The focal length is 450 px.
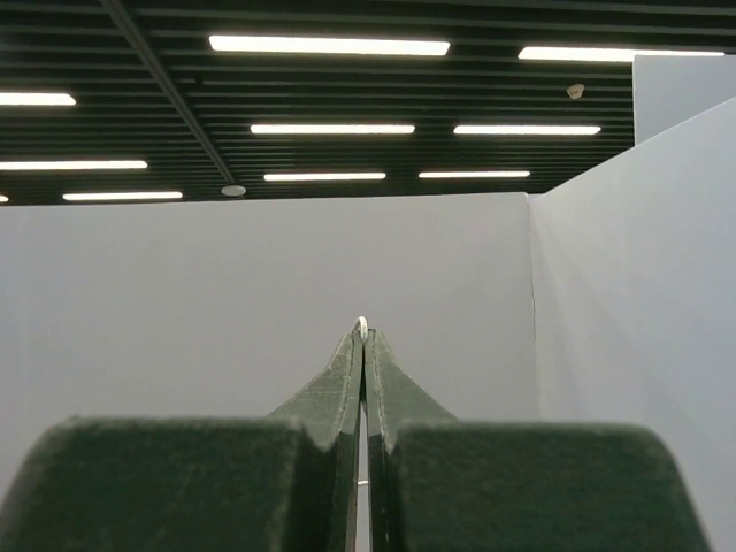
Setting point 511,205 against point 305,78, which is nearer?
point 511,205

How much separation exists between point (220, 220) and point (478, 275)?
433mm

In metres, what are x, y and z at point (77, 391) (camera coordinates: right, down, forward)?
(-0.453, 0.172, 0.696)

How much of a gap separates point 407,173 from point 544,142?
3.905 feet

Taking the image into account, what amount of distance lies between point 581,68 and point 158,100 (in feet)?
8.257

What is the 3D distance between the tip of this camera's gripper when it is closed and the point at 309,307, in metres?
0.591

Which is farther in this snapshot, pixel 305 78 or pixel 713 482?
pixel 305 78

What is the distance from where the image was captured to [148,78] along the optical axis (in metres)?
2.436

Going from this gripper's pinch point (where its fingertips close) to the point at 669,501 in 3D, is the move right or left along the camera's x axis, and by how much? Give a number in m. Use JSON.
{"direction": "right", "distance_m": 0.022}

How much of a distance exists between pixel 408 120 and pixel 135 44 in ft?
5.811

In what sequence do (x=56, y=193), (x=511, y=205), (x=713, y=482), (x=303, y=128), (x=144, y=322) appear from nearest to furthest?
(x=713, y=482) → (x=144, y=322) → (x=511, y=205) → (x=303, y=128) → (x=56, y=193)

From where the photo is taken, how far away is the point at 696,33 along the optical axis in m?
2.479

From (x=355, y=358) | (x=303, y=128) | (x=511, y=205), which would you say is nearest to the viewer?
(x=355, y=358)

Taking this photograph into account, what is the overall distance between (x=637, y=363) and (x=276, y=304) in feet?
1.663

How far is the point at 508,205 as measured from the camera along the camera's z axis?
76.1 centimetres

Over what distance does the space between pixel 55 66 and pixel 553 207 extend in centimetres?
255.4

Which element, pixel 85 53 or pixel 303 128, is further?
pixel 303 128

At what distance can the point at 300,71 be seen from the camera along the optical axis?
97.02 inches

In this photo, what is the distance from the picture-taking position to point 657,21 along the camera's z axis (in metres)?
2.374

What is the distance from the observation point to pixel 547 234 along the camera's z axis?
27.49 inches

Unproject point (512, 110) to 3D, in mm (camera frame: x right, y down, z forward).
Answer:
(1005, -1188, 3139)

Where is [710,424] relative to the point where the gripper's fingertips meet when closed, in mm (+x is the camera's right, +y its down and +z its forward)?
(314, 113, 260)

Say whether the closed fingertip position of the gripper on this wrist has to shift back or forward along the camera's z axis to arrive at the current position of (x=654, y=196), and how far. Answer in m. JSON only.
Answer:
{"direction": "forward", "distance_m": 0.312}

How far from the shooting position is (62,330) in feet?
2.288

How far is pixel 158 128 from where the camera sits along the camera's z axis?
3.061m

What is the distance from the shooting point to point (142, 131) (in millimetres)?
3079

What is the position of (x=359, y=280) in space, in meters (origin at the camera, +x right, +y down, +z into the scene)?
(-0.015, -0.002, 0.740)
